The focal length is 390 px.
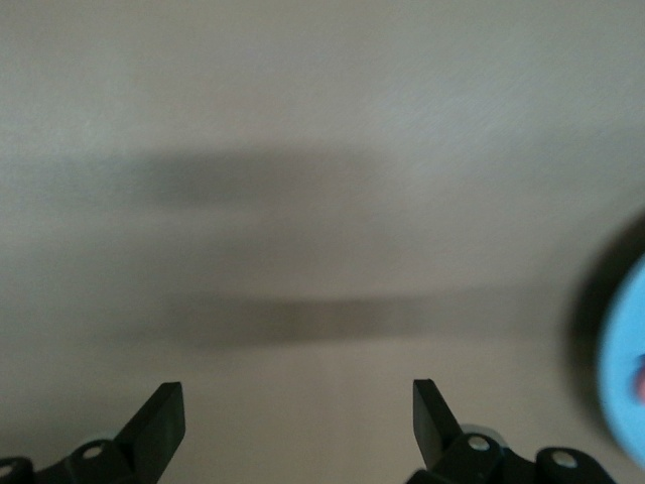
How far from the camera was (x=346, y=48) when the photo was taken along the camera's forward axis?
20.7 cm

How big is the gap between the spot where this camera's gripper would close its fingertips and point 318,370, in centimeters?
9.1

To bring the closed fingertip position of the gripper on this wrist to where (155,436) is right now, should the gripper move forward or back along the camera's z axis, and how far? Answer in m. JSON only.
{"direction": "back", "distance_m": 0.039}

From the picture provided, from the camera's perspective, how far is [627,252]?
226mm

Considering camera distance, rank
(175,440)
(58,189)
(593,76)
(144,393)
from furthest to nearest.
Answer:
(144,393) > (58,189) > (593,76) > (175,440)

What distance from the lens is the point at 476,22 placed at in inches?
7.95

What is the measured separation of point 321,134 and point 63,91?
0.147 m

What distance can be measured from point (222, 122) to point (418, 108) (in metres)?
0.109

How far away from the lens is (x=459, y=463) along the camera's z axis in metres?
0.096

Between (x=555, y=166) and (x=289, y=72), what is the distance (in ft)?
0.515

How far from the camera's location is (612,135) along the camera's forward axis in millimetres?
212

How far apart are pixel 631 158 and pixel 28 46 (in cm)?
33.9

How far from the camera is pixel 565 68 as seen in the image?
0.205m

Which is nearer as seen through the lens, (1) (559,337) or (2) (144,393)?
(1) (559,337)

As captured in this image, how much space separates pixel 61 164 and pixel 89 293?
80 millimetres

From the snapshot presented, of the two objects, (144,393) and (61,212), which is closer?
(61,212)

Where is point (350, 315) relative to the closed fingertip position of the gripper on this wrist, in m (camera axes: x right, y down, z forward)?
(0.027, -0.016, 0.078)

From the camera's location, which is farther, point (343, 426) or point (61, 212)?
point (343, 426)

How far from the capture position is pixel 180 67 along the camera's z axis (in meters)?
0.212

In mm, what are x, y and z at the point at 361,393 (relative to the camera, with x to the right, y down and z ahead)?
(24, 98, 254)

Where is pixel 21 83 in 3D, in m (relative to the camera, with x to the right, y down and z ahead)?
(-0.170, -0.090, 0.217)

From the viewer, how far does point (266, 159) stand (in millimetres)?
222

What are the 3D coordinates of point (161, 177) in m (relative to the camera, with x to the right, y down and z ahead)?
(-0.095, -0.038, 0.227)

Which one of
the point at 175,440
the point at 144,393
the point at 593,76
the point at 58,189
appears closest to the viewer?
the point at 175,440

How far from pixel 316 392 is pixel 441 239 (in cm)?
12.7

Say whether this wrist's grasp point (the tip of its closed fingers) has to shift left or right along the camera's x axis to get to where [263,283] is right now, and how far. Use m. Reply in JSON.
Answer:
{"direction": "left", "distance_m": 0.027}

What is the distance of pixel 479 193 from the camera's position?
222 millimetres
